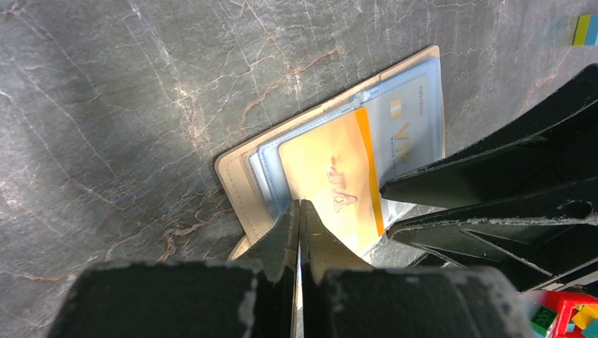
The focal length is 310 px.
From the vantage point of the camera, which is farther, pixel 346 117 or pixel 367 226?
pixel 367 226

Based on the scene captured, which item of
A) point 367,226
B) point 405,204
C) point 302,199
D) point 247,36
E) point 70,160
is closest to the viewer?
point 70,160

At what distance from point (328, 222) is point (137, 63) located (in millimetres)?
117

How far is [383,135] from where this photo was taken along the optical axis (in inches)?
7.03

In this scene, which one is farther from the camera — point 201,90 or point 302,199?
point 302,199

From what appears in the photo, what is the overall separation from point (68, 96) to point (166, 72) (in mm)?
30

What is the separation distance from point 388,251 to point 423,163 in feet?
0.228

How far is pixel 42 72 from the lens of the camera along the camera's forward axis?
0.287ft

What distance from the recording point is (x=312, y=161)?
0.504ft

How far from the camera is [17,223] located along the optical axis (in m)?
0.093

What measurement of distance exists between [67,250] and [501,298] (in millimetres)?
124

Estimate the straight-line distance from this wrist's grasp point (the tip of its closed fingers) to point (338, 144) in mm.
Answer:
39

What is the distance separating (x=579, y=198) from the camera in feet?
0.416

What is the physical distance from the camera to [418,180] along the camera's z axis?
0.176 meters

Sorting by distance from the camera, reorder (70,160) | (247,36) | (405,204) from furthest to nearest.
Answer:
(405,204) → (247,36) → (70,160)

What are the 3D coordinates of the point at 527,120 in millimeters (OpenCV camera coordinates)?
(118, -26, 160)

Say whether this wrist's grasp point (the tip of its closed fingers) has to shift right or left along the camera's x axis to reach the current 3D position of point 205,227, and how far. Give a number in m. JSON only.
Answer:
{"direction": "left", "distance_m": 0.040}

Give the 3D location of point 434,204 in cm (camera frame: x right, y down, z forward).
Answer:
(8.1, 2.1, 19.0)

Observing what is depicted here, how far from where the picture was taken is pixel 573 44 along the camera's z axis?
35.2 centimetres

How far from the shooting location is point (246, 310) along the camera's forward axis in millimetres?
32

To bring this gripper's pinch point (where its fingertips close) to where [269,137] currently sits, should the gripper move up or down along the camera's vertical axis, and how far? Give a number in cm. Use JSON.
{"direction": "up", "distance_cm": 3.3}

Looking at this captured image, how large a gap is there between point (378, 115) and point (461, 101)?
0.336 feet

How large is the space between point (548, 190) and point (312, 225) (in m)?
0.110

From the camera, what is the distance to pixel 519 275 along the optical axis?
0.166 metres

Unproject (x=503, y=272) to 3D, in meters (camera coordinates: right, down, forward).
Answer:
(0.112, 0.057, 0.170)

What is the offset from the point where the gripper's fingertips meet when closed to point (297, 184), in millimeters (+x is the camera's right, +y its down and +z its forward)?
(-1, -11, 3)

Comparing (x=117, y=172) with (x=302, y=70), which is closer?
(x=117, y=172)
